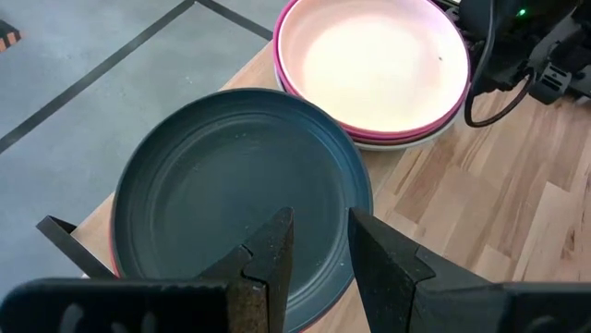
- the depth at the dark grey plate @ (231, 200)?
- 24.5 centimetres
- Which of the point at (430, 116) and the point at (347, 263) is at the front, depth-wise?
- the point at (347, 263)
- Hey, which is nearer the camera, the point at (162, 201) or the pink plate @ (370, 60)?
- the point at (162, 201)
- Estimate the distance between the camera and the point at (500, 141).
- 47.9 centimetres
- Estimate how far from the lens the point at (480, 76) is.
- 35.6 centimetres
- Depth to the point at (297, 70), please.
- 29.1 centimetres
- From where this photo was taken, how far away is the point at (467, 215)?
- 42.2 centimetres
- I want to know how far the pink plate @ (370, 60) is from the dark grey plate @ (231, 200).
- 20.2 centimetres
